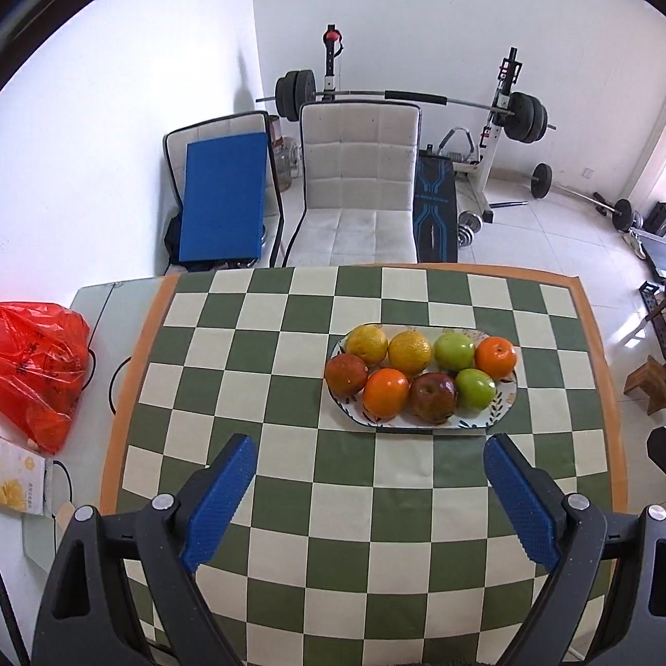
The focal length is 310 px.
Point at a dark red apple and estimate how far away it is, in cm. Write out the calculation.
Position in the image: (432, 394)
Endpoints: (430, 423), (434, 372)
Size in the image = √((434 − 430)² + (423 − 372)²) = 51 px
Actual size ≈ 6.5 cm
Depth = focal length × actual size / size in the image = 310 × 6.5 / 51 = 39.5 cm
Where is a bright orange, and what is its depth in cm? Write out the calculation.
Position in the image: (387, 387)
Endpoints: (376, 417), (394, 369)
Size in the image = √((394 − 376)² + (417 − 369)²) = 51 px
Actual size ≈ 6.4 cm
Depth = focal length × actual size / size in the image = 310 × 6.4 / 51 = 38.9 cm
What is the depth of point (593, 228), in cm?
185.7
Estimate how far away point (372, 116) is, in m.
0.801
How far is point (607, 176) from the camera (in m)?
1.773
